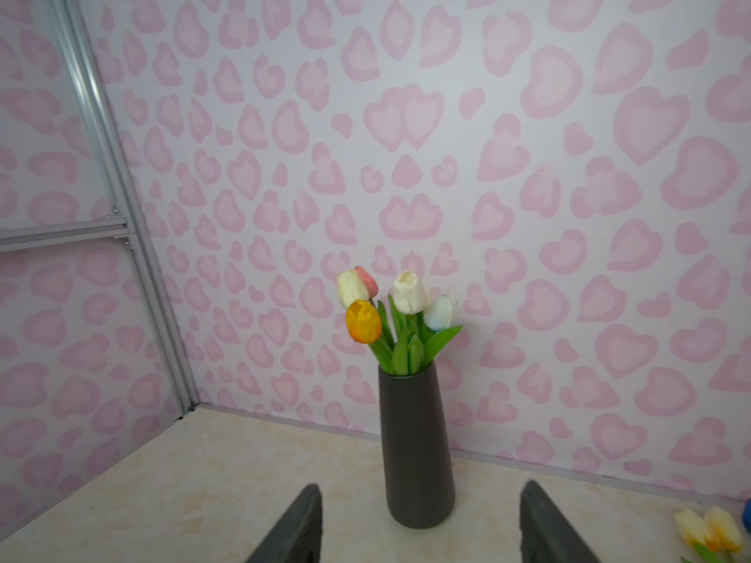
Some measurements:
If you pan a magnifier downward starting at the photo's top edge, which of the black vase at pixel column 420, row 492 or the yellow tulip at pixel column 363, row 319 does it pass over first?
[A] the yellow tulip
[B] the black vase
Answer: [A] the yellow tulip
If this image were a map with north pointing down, which of the yellow tulip at pixel column 363, row 319 or the black vase at pixel column 420, row 492 would lie further north?
[A] the black vase
[B] the yellow tulip
Answer: [A] the black vase
